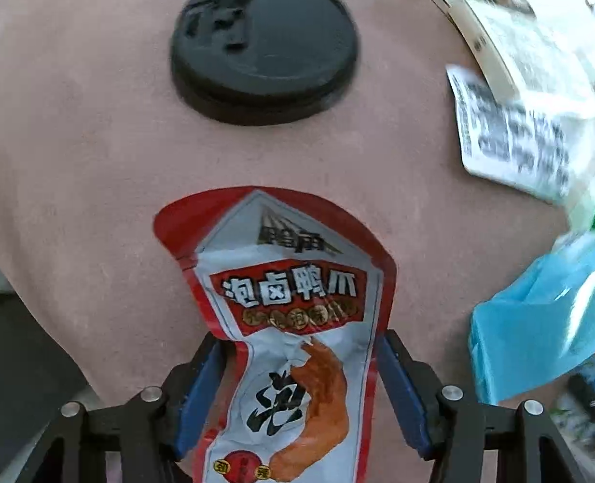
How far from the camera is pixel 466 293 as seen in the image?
14.2 centimetres

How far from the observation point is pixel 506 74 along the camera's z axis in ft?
0.45

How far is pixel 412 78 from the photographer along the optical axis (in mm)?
133

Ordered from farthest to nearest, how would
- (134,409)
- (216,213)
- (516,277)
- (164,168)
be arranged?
(516,277)
(164,168)
(216,213)
(134,409)

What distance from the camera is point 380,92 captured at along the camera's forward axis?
0.13 m

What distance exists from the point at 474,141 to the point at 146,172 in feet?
0.54

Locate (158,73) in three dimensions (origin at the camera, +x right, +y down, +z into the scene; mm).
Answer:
(-66, -81, 116)

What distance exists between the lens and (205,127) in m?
0.12

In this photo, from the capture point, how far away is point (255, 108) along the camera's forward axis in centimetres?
12.4

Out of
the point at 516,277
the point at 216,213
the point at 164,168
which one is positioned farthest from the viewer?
the point at 516,277

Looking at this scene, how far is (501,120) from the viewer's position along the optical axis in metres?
0.14

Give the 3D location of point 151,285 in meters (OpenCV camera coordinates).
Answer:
(-0.065, 0.019, 0.121)

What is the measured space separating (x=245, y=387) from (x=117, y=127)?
127 mm

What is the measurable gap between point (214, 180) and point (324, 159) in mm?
48

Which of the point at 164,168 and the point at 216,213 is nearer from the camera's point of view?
the point at 216,213

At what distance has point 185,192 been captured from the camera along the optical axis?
0.397ft

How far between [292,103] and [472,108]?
0.10m

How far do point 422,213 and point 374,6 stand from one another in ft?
0.41

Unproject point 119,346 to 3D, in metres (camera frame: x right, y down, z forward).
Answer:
(-0.087, 0.050, 0.120)

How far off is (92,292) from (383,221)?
0.14 m

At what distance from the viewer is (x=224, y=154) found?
0.12 m

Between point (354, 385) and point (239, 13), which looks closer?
point (354, 385)

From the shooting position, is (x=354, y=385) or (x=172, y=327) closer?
(x=354, y=385)
